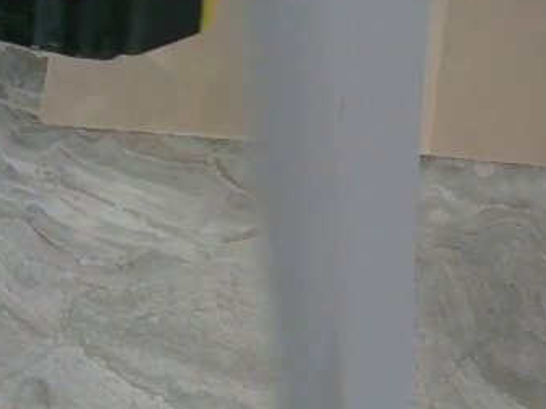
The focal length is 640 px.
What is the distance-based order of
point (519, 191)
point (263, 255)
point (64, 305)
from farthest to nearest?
1. point (64, 305)
2. point (263, 255)
3. point (519, 191)

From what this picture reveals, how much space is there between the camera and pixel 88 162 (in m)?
0.43

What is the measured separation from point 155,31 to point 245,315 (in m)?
0.19

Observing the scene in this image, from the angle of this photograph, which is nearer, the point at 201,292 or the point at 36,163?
the point at 201,292

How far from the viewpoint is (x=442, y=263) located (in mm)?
356

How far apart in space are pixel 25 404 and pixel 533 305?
331 mm

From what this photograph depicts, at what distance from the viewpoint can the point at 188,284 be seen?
40.2 cm

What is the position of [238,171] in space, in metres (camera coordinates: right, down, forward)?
(-0.020, -0.020, 0.397)

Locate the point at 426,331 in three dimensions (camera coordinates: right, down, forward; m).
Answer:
(0.088, 0.073, 0.356)

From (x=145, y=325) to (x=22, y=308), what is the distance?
91 mm

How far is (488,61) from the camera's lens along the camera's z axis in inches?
13.98

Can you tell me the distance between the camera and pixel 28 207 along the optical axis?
440mm

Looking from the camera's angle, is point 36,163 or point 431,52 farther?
point 36,163

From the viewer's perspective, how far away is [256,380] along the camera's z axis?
385 millimetres

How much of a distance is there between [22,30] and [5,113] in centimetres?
21.1

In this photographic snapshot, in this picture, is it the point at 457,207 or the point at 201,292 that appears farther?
the point at 201,292

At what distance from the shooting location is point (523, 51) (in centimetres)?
35.0

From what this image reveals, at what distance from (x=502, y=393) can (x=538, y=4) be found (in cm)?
22.0

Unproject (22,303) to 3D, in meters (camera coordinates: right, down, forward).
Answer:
(-0.166, 0.067, 0.437)

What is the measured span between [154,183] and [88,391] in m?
0.14

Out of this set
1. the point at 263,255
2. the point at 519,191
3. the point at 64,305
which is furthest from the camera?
the point at 64,305

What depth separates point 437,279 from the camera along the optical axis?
1.169ft

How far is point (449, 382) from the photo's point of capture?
0.35 meters
